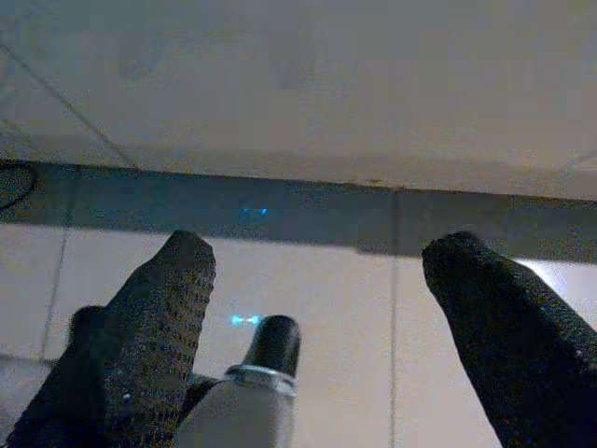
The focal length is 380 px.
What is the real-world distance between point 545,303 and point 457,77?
0.264 metres

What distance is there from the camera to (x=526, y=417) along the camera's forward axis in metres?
0.064

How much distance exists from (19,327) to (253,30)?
1.958 feet

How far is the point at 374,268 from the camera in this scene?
1.999 feet

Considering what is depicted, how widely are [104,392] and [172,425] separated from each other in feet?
0.075

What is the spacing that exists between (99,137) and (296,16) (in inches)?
13.40

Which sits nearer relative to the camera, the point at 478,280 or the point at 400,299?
the point at 478,280

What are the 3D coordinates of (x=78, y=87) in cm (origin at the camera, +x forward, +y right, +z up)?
(34.7, -20.2, 12.3)

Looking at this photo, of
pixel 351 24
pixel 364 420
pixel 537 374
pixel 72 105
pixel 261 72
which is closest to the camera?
pixel 537 374

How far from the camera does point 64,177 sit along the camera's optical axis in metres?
0.638

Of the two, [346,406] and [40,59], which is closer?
[40,59]

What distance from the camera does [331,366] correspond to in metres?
0.575

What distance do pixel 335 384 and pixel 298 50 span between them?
1.590 ft

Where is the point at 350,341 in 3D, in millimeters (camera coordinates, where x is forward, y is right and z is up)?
(584, 87, -192)

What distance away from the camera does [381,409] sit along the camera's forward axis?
1.841ft

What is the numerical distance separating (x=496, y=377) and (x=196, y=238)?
73mm

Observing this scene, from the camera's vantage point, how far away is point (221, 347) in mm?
584

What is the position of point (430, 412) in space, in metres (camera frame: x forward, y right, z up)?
(0.560, 0.206, -0.293)

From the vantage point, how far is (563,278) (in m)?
0.606

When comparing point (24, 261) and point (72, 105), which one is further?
point (24, 261)

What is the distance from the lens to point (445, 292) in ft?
0.305

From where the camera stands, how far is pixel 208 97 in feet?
1.119

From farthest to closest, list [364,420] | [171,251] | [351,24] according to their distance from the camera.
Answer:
[364,420], [351,24], [171,251]
